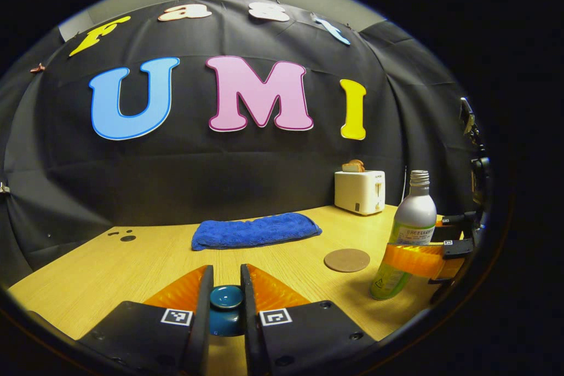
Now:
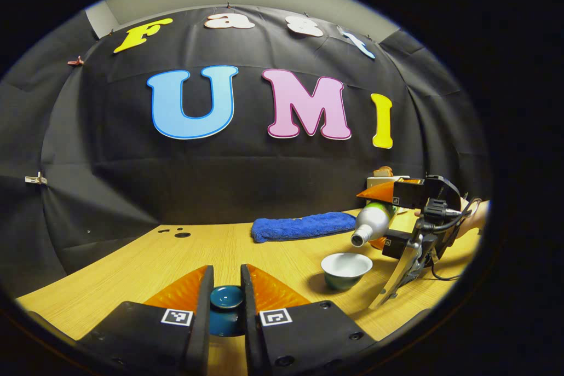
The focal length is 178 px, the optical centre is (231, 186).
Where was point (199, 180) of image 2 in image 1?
[139, 182]
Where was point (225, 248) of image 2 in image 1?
[161, 254]
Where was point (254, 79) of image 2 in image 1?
[197, 68]
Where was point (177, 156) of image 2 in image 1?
[117, 158]
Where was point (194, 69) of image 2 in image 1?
[135, 64]
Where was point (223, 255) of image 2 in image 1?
[156, 262]
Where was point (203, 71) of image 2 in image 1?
[143, 66]
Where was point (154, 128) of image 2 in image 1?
[93, 130]
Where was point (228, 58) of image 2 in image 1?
[172, 50]
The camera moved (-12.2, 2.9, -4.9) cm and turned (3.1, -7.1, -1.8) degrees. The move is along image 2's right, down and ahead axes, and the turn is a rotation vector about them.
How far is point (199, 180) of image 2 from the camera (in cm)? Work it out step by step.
Same point in image 1: (139, 182)
Lens distortion: too large to triangulate
Estimated depth ≈ 62.0 cm
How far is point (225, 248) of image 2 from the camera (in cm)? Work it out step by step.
Same point in image 1: (161, 254)
Lens distortion: too large to triangulate
Estimated depth ≈ 44.8 cm
